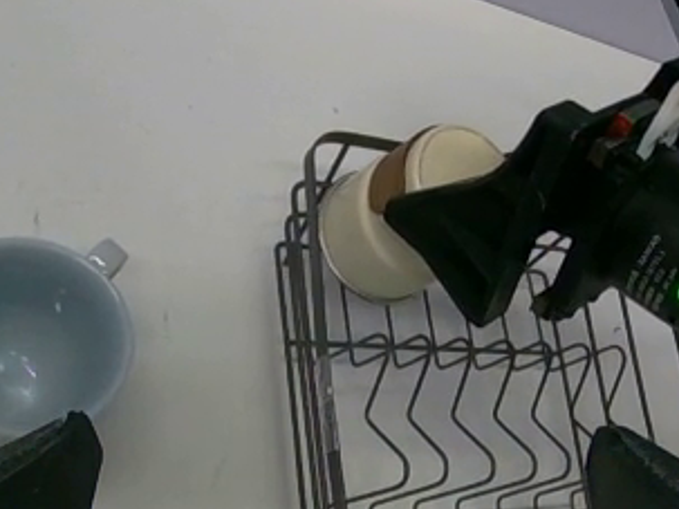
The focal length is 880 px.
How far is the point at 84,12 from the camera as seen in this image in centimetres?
55.6

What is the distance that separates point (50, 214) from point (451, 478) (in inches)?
11.25

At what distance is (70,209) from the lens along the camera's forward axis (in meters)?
0.498

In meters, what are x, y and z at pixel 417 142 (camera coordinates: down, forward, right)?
(-0.053, 0.422, 0.038)

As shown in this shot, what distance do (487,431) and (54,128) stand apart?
0.325 metres

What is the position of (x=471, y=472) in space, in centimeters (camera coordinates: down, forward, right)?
(13.9, 55.0, 8.5)

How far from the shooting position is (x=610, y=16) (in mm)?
776

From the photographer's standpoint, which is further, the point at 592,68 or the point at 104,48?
the point at 592,68

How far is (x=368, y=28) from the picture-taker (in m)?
0.670

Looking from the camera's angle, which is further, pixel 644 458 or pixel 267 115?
pixel 267 115

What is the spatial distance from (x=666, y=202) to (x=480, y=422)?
271mm

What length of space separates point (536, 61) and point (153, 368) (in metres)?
0.443

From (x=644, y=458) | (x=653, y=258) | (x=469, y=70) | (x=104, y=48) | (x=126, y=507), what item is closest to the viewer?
(x=644, y=458)

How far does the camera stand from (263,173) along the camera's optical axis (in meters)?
0.570

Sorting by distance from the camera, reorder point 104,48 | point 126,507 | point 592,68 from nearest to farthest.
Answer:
point 126,507 < point 104,48 < point 592,68

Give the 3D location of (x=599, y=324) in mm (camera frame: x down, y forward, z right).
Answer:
(53, 661, 199)

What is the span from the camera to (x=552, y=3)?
2.473 ft

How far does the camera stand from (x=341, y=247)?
0.458 metres

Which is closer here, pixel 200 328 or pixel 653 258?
pixel 653 258

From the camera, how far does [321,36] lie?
643 millimetres

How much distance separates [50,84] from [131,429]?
0.209m

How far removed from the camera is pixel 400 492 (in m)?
0.521

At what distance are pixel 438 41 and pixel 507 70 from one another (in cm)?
6.8
